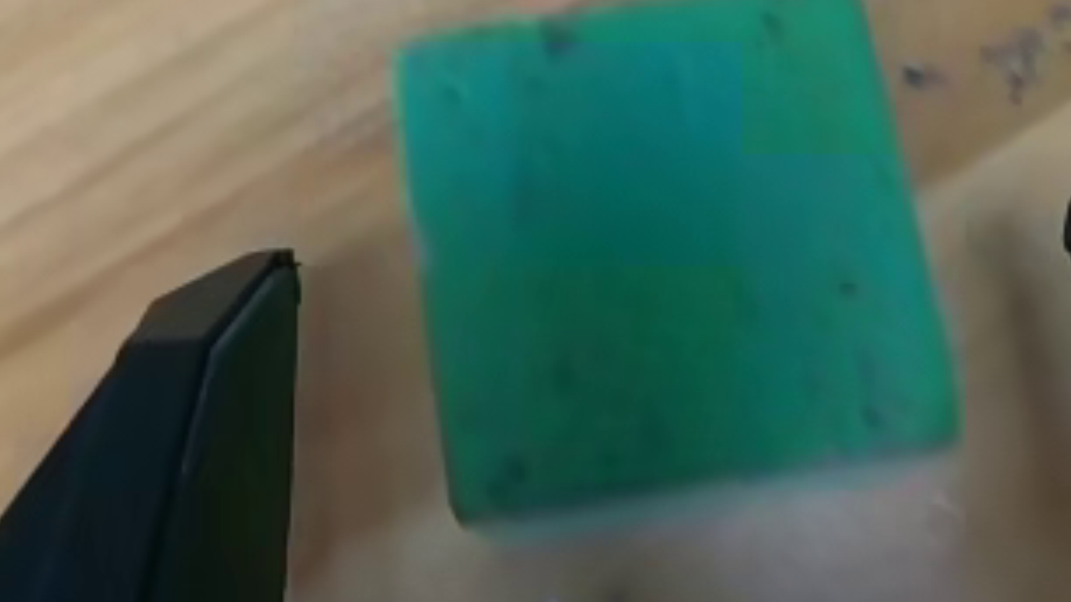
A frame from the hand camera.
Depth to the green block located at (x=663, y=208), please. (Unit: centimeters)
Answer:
roughly 11.1 centimeters
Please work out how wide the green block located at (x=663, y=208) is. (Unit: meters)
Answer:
roughly 0.039 meters
